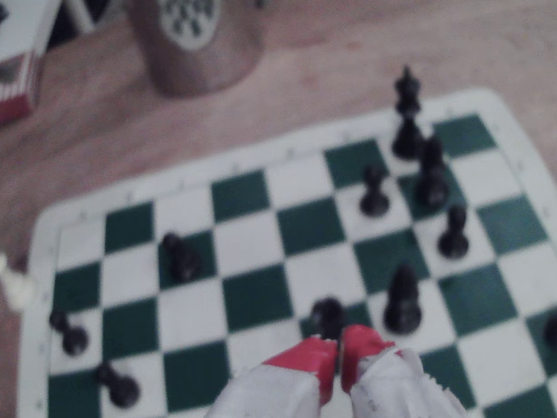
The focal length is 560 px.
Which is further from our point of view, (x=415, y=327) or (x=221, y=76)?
(x=221, y=76)

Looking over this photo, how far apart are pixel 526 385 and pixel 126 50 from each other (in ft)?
1.33

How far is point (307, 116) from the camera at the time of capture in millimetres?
354

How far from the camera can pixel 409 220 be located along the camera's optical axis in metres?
0.30

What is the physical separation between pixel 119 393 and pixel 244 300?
0.08 metres

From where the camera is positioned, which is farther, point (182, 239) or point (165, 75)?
point (165, 75)

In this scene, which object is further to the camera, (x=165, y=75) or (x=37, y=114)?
(x=37, y=114)

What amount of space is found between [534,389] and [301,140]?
0.20 metres

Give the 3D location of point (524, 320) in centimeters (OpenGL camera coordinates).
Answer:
(12.2, -5.4, -24.9)

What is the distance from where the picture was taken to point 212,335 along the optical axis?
278 millimetres

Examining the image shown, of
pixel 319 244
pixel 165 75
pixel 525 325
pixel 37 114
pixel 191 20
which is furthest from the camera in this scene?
pixel 37 114

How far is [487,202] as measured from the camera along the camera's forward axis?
29.3 centimetres

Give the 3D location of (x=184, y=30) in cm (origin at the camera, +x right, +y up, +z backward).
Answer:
(-6.2, 11.9, -34.7)

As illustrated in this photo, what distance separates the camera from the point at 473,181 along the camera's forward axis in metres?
0.30

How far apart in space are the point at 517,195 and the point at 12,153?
36.9 cm

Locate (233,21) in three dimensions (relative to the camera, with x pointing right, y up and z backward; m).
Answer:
(-0.031, 0.131, -0.367)

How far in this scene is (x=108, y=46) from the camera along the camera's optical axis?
0.47m

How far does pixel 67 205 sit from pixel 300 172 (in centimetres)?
15.7

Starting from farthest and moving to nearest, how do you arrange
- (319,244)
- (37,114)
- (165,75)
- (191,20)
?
(37,114)
(165,75)
(191,20)
(319,244)

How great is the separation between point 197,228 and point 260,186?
0.04 metres

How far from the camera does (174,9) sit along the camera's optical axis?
33.2 centimetres

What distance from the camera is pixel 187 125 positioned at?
373mm

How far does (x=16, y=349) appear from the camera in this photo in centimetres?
29.3
